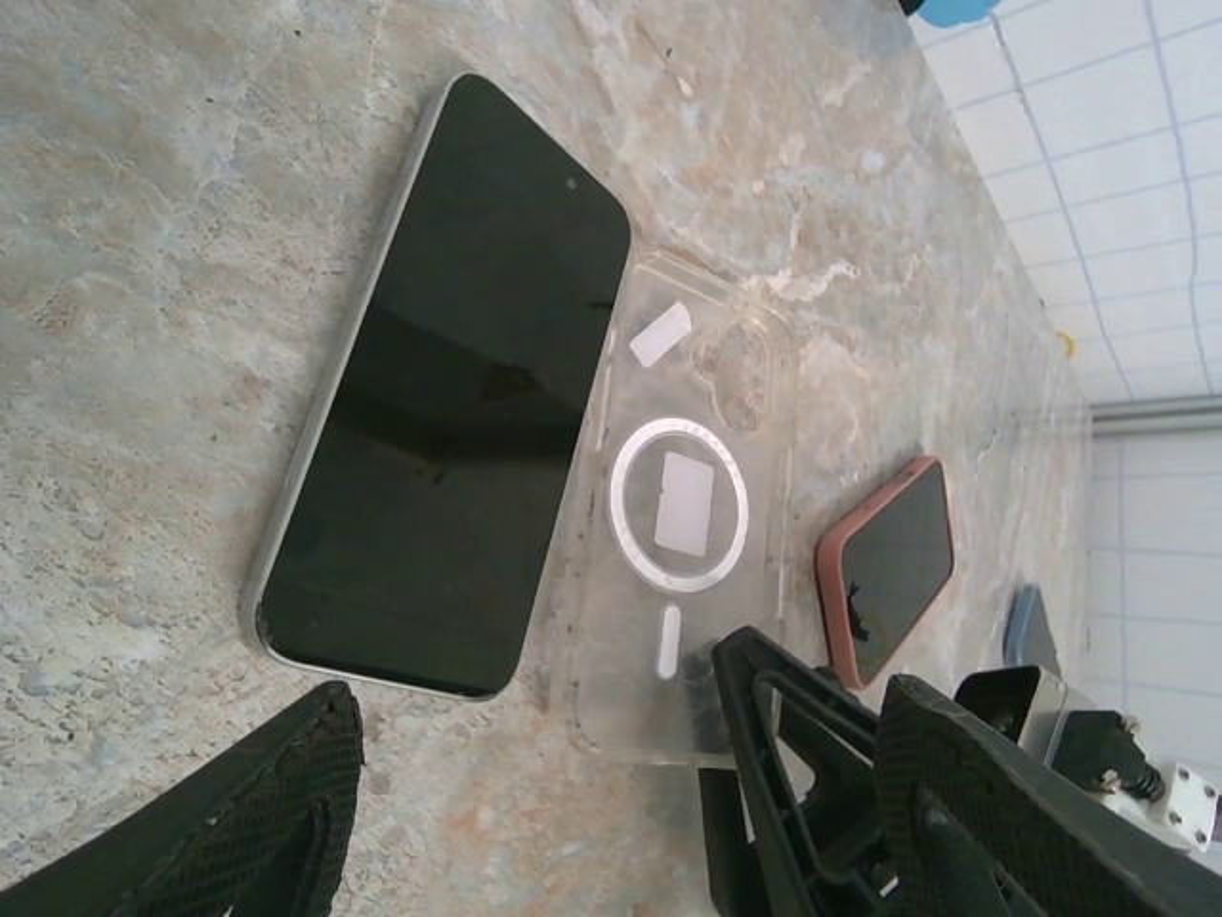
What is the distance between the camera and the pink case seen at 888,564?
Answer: 35.7 cm.
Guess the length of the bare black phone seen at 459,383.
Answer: 14.5 cm.
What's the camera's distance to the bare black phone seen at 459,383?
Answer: 17.9 cm.
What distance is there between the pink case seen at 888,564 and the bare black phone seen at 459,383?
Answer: 25.5 cm.
